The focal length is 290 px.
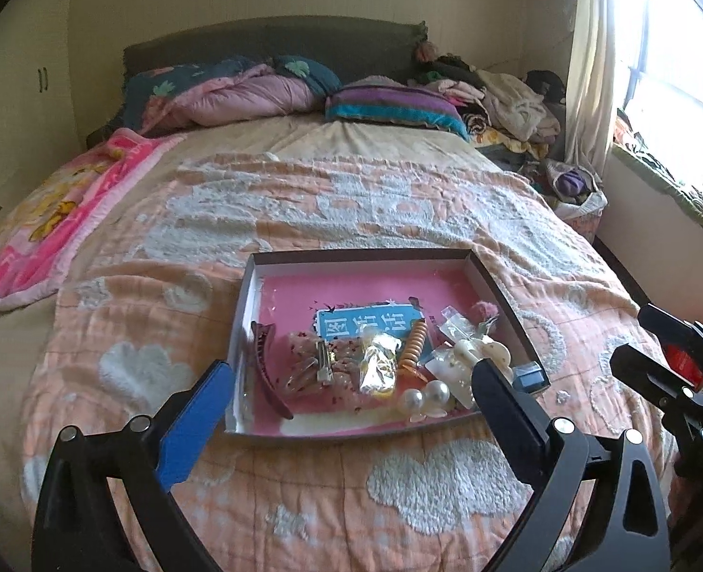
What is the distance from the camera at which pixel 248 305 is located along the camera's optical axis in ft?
1.03

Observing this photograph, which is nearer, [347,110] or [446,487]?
[446,487]

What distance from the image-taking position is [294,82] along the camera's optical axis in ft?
3.38

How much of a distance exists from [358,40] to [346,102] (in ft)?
3.11

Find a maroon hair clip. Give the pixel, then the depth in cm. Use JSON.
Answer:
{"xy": [267, 387], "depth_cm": 23.7}

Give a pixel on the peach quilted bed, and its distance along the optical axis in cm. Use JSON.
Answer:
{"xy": [303, 203], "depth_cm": 52.1}

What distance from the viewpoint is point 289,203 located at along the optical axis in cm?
51.9

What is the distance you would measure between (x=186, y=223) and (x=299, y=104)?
941mm

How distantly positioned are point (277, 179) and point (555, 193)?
1.43 meters

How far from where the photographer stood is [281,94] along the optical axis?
3.409ft

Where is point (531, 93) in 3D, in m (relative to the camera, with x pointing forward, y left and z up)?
(1.336, -1.173, 1.239)

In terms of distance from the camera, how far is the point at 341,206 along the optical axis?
521 mm

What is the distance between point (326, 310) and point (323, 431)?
0.15 meters

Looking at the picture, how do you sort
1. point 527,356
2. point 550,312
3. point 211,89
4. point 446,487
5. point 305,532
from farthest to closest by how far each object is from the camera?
point 211,89
point 550,312
point 527,356
point 446,487
point 305,532

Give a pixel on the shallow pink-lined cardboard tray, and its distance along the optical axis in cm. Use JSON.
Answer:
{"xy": [370, 260], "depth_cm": 38.2}

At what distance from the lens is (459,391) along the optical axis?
0.836 feet

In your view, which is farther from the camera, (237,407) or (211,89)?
(211,89)

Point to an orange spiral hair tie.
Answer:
(413,344)

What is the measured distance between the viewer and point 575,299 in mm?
385

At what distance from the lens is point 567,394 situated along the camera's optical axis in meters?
0.26

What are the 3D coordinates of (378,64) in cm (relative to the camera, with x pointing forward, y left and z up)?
(152.7, -18.2, 145.1)
